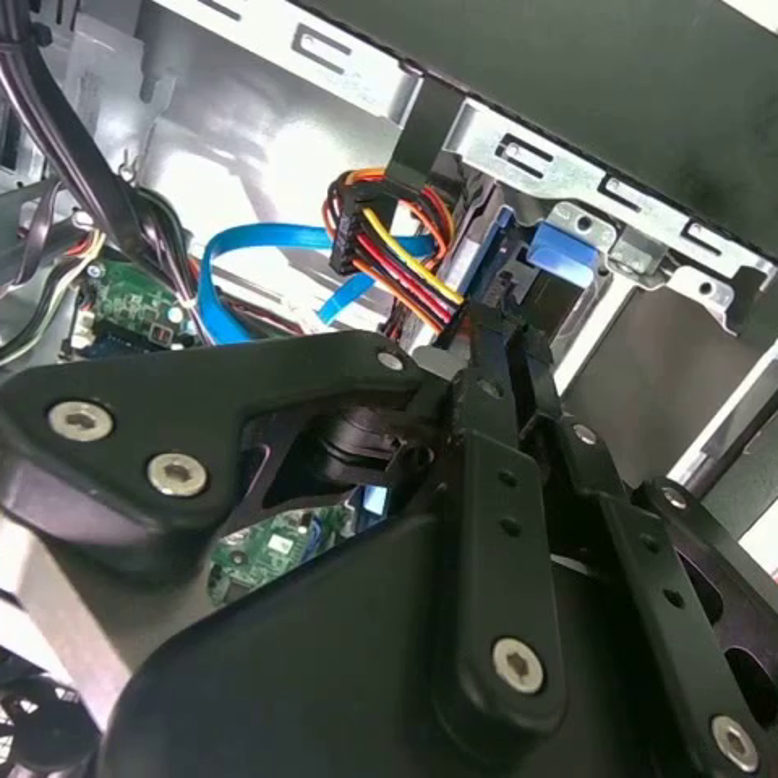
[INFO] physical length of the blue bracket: 0.7 inches.
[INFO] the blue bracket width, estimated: 0.4 inches.
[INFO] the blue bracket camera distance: 6.2 inches.
